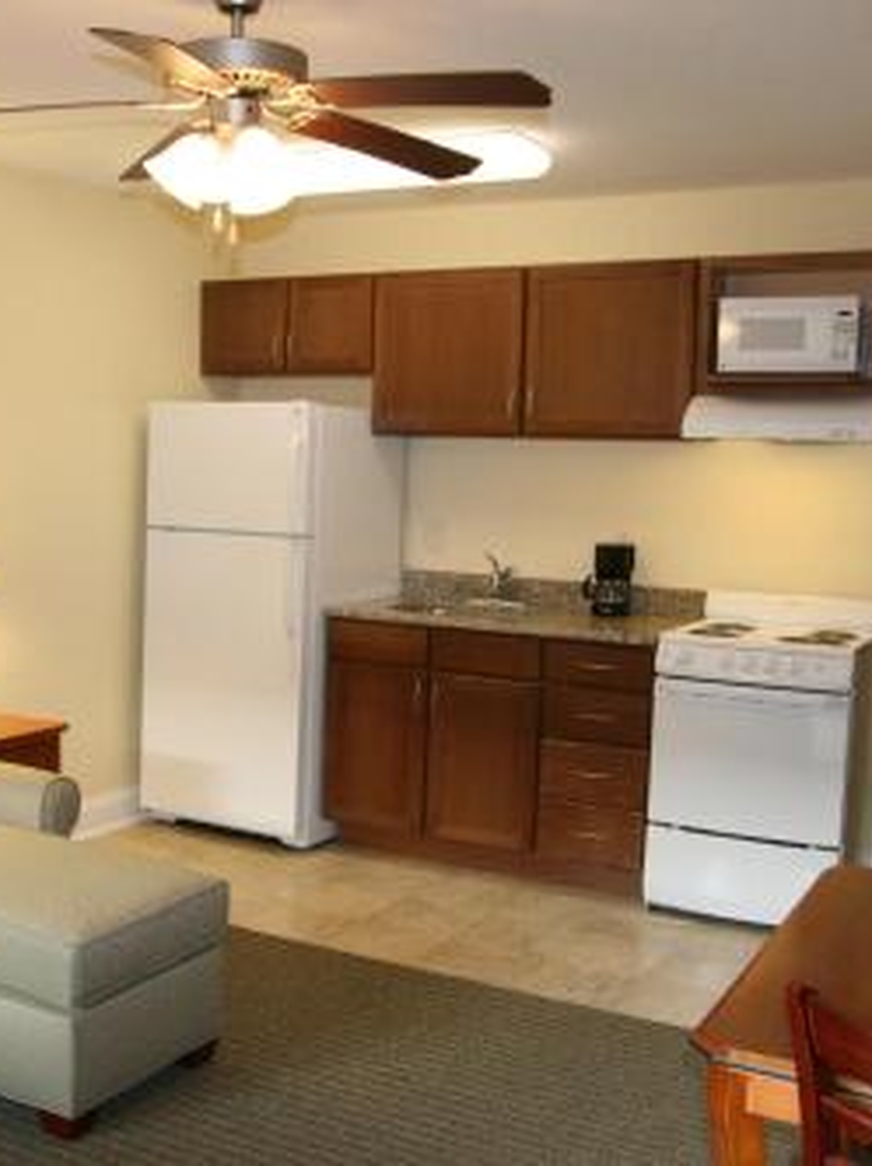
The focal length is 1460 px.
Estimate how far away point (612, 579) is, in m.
5.324
